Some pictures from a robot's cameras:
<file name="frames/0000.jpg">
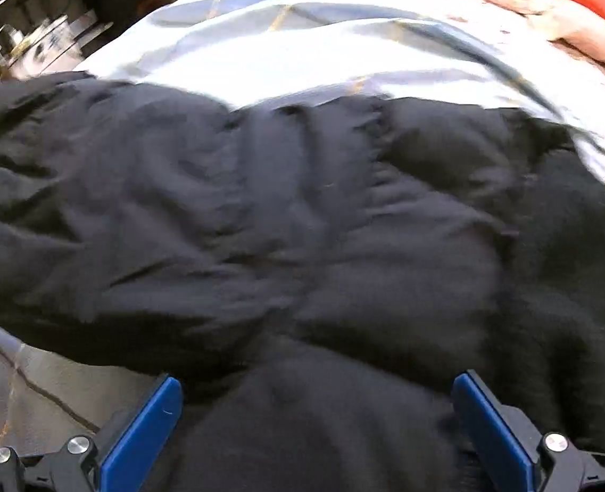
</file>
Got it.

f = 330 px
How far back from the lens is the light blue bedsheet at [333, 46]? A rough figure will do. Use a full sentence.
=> Along the camera's viewing axis, the light blue bedsheet at [333, 46] is 316 millimeters out.
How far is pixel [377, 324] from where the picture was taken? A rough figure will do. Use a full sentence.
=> The distance from the camera to pixel [377, 324] comes out to 131 millimeters.
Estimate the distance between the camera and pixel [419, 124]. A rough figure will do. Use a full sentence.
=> Seen from the camera, pixel [419, 124] lies at a depth of 190 millimeters.
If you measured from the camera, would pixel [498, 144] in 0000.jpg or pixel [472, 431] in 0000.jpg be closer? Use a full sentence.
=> Between pixel [498, 144] in 0000.jpg and pixel [472, 431] in 0000.jpg, the lens is nearest to pixel [472, 431] in 0000.jpg.
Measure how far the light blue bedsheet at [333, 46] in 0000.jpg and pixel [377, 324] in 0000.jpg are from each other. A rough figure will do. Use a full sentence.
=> The actual distance between the light blue bedsheet at [333, 46] in 0000.jpg and pixel [377, 324] in 0000.jpg is close to 316 millimeters.
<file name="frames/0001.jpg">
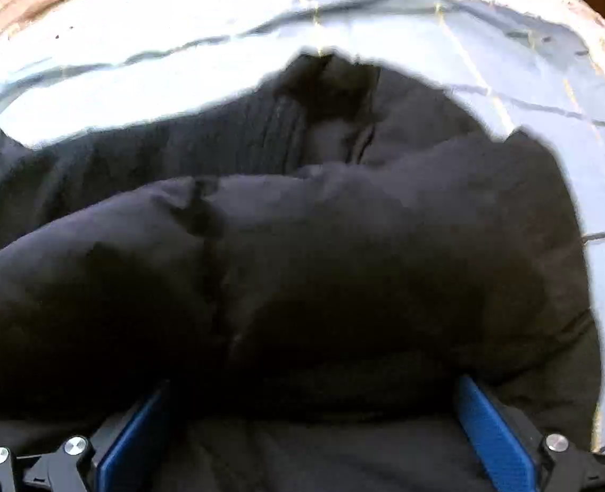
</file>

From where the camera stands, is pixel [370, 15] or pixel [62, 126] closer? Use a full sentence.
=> Of pixel [370, 15] and pixel [62, 126], the shallower in depth is pixel [62, 126].
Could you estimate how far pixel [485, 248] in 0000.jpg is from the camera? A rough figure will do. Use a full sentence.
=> Pixel [485, 248] in 0000.jpg appears at a camera distance of 151 millimeters.
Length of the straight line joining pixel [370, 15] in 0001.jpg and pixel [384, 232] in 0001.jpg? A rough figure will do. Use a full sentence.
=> The Euclidean distance from pixel [370, 15] in 0001.jpg to pixel [384, 232] in 0001.jpg measures 353 millimeters.
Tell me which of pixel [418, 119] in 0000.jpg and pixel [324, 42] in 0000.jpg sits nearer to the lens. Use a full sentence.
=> Of pixel [418, 119] in 0000.jpg and pixel [324, 42] in 0000.jpg, the lower depth value goes to pixel [418, 119] in 0000.jpg.
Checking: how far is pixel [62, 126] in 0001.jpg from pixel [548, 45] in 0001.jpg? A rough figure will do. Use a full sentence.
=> Between pixel [62, 126] in 0001.jpg and pixel [548, 45] in 0001.jpg, the distance is 608 millimeters.
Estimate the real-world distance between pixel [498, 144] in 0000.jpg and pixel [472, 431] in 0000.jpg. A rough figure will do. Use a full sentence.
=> Measured in 3D, the distance from pixel [498, 144] in 0000.jpg to pixel [472, 431] in 0000.jpg is 187 millimeters.
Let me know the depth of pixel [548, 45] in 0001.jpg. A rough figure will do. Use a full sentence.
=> The range from the camera to pixel [548, 45] in 0001.jpg is 302 millimeters.
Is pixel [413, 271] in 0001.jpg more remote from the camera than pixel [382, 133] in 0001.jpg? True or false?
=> false
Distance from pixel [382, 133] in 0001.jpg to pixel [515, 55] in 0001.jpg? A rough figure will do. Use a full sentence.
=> The segment joining pixel [515, 55] in 0001.jpg and pixel [382, 133] in 0001.jpg has a length of 313 millimeters.
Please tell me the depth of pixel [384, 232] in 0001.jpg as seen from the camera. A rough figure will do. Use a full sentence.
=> The range from the camera to pixel [384, 232] in 0001.jpg is 86 millimeters.
